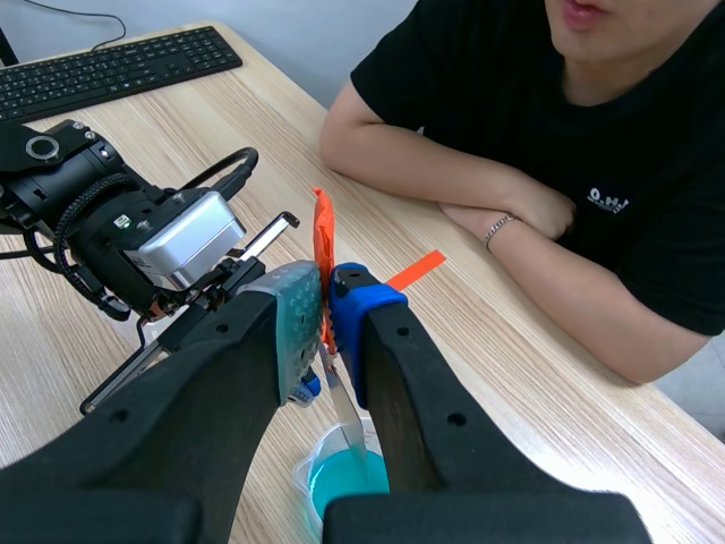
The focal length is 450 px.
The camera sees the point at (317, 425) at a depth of 42.7 centimeters.
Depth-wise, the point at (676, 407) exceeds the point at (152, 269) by 29.2 centimeters.
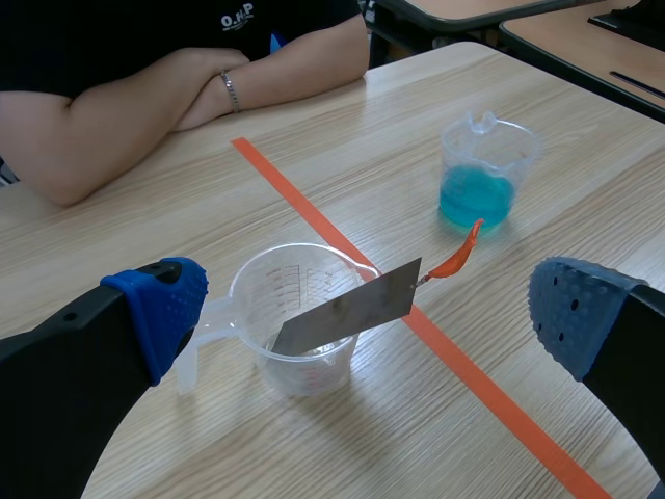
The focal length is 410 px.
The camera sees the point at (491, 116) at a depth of 43.5 centimeters.
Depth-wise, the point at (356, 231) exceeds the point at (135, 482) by 16.1 centimeters.
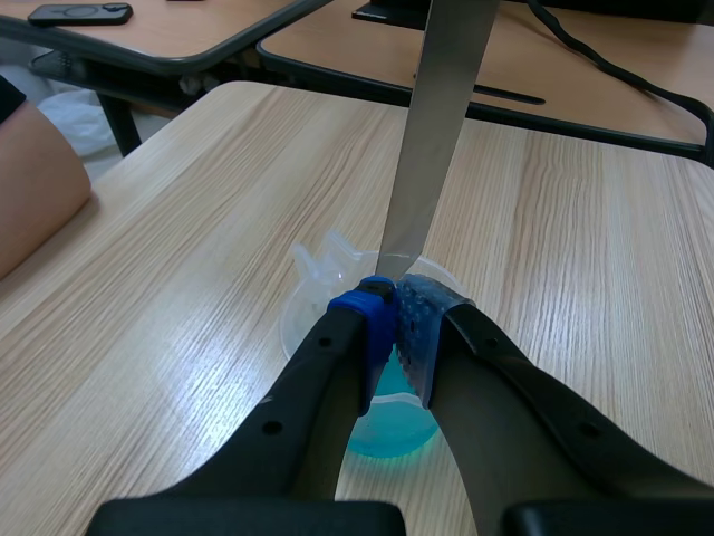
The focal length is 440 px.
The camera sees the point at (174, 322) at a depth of 32.1 centimeters.
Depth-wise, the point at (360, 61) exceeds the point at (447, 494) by 39.2 centimeters.
